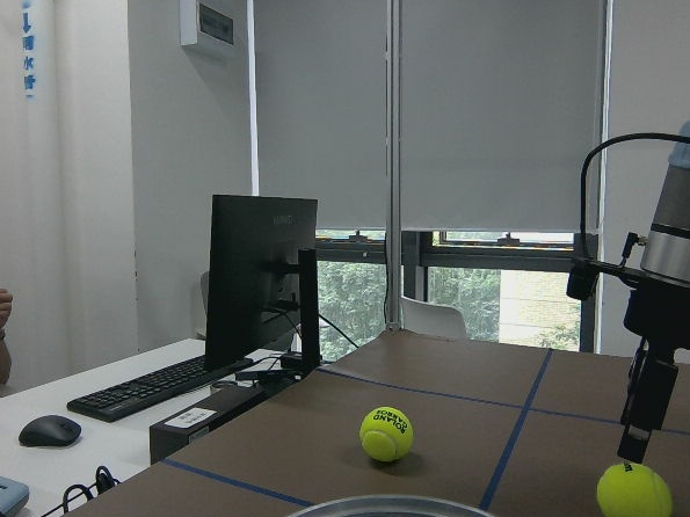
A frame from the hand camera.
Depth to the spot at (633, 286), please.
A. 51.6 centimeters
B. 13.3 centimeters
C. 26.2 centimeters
A
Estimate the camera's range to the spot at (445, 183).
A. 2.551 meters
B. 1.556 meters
A
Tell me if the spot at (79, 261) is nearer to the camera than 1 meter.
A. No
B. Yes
A
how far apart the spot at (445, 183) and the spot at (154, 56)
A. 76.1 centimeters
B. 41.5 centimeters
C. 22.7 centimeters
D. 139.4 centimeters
D
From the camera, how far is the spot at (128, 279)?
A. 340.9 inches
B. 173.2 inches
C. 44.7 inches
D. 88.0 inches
D
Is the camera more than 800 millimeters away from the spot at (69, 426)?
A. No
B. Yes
B
